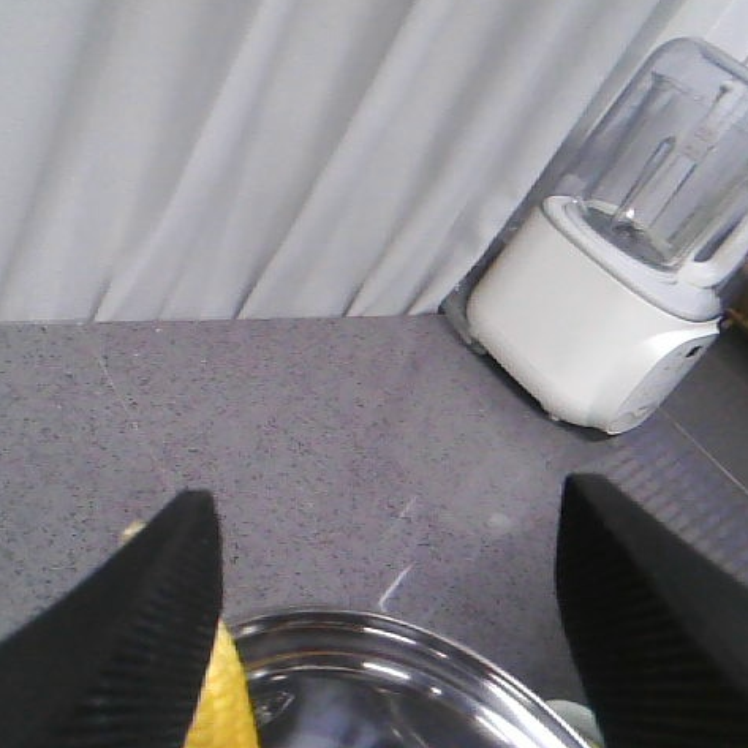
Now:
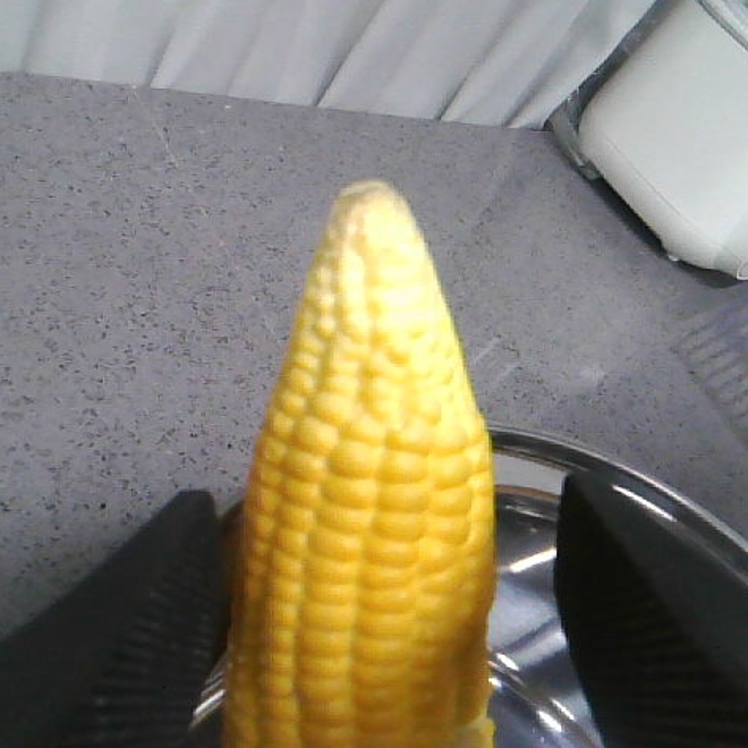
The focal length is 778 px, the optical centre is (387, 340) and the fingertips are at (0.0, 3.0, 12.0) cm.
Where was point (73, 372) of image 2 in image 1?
[26, 576]
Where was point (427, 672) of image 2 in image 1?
out of view
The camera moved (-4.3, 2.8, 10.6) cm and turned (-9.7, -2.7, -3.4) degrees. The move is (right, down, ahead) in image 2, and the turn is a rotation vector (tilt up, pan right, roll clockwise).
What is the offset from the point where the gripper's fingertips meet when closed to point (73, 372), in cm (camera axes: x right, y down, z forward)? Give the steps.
Same point in image 1: (26, 576)
Lens distortion: small
Corrected for the turn = (26, 576) rotated by (9.7, 2.7, 3.4) degrees = (72, 415)
Disparity in y = 415 - 372 = 43 px
Pixels from centre = 415 - 340 = 75 px
Depth = (focal length × move down - pixels from centre × move ahead) / disparity = (778 × 2.8 - 75 × 10.6) / 43 = (2178.4 - 795) / 43 = 1383.4 / 43 = 32.2 cm
Right of the camera = (x - centre x) × depth / focal length = (73 - 387) × 32.2 / 778 = -13.0 cm
Down from the camera = (y - centre y) × depth / focal length = (372 - 340) × 32.2 / 778 = 1.3 cm
Offset = (right, down, depth) - fingertips = (-13.0, 1.3, 32.2) - (0.0, 3.0, 12.0) = (-13.0, -1.7, 20.2) cm
Between the fingers? no
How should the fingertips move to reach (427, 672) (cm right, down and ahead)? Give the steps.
Same point in image 1: out of view, so can't triangulate
Depth by eye ≈ 10.1 cm
Right of the camera = (x - centre x) × depth / focal length = (427 - 387) × 10.1 / 778 = 0.5 cm
Down from the camera = (y - centre y) × depth / focal length = (672 - 340) × 10.1 / 778 = 4.3 cm
Offset = (right, down, depth) - fingertips = (0.5, 4.3, 10.1) - (0.0, 3.0, 12.0) = (0.5, 1.3, -1.9) cm
Between the fingers? yes
